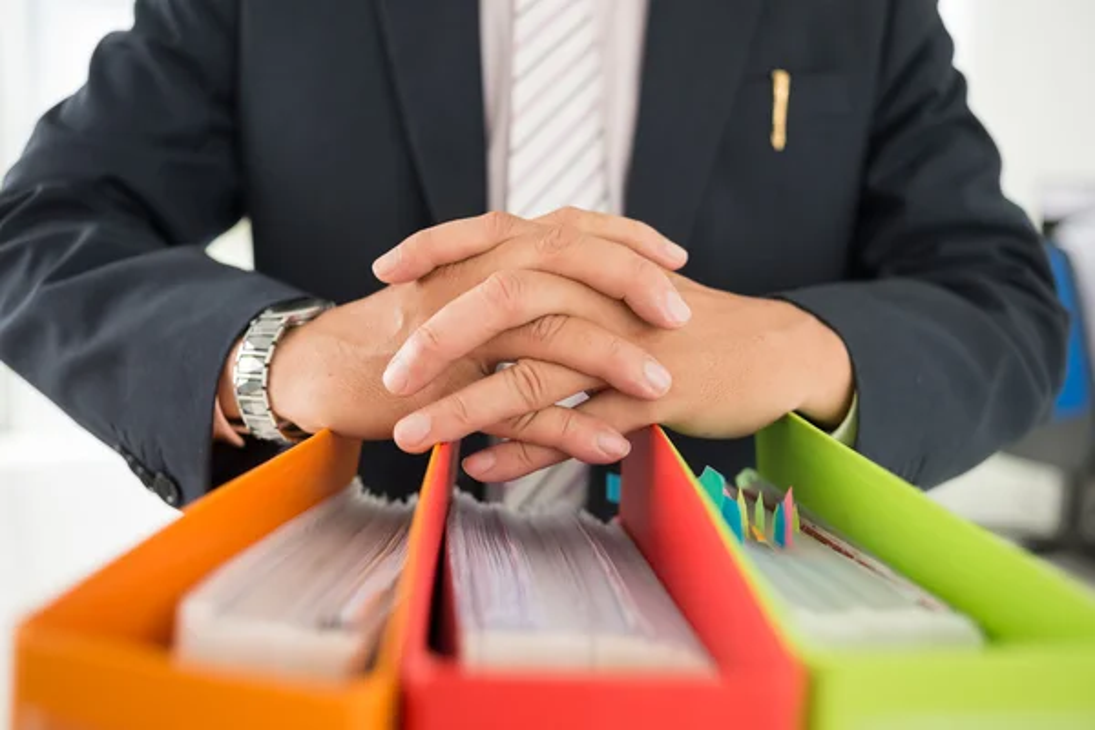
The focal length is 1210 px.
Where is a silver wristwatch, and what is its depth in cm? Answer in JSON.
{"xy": [260, 369], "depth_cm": 55.5}
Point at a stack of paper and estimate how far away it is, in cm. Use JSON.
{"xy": [833, 575], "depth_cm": 40.6}
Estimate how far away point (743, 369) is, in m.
0.54
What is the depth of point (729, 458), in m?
0.73
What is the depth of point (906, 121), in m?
0.75
